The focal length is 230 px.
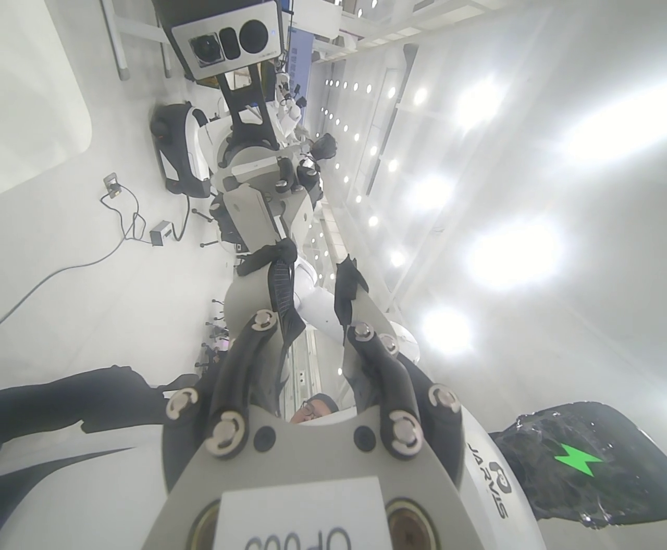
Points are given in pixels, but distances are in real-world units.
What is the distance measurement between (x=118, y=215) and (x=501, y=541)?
1992 mm

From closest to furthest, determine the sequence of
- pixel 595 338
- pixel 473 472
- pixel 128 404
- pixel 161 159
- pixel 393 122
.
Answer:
pixel 473 472, pixel 128 404, pixel 161 159, pixel 595 338, pixel 393 122

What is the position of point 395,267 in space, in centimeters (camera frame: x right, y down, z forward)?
(209.8, -16.4, 649.2)

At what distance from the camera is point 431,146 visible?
5516 mm

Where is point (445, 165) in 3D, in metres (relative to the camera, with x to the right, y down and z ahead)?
(2.799, -2.416, 5.229)

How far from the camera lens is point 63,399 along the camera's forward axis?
662 mm

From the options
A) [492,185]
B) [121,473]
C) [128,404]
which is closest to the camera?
[121,473]

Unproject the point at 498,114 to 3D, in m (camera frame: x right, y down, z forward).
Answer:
(3.346, -2.977, 4.369)

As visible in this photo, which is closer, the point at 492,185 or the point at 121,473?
the point at 121,473

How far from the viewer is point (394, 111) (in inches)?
265.95

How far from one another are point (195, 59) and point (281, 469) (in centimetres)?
20.5

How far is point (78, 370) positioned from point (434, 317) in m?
5.884

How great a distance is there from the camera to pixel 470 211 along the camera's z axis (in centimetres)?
480.7

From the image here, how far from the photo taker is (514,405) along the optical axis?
412.7 centimetres

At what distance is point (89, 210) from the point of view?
1.224 metres

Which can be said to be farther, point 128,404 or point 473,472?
point 128,404

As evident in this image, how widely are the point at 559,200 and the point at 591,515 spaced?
492.1cm

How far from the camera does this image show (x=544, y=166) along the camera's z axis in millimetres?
3795

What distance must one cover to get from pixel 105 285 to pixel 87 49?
1201mm

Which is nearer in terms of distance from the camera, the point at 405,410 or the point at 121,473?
the point at 405,410

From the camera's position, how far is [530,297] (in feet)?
12.962

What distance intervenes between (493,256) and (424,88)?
14.809ft

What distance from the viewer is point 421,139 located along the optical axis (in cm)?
577.3
